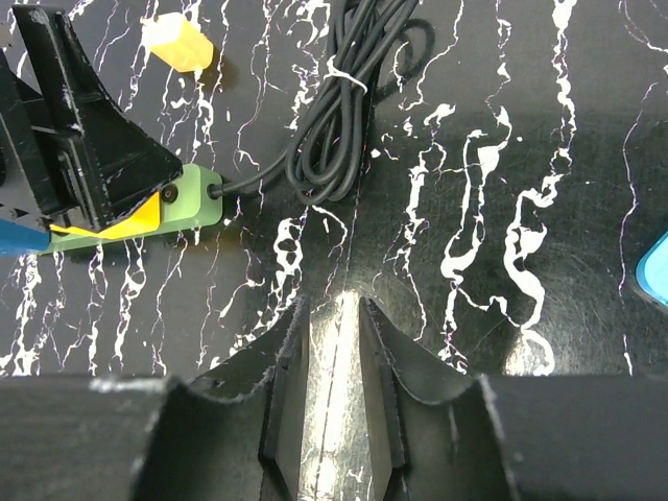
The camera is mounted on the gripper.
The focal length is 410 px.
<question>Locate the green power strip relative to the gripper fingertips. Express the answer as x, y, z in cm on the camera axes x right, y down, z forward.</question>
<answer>(-11.2, -5.6, 17.3)</answer>
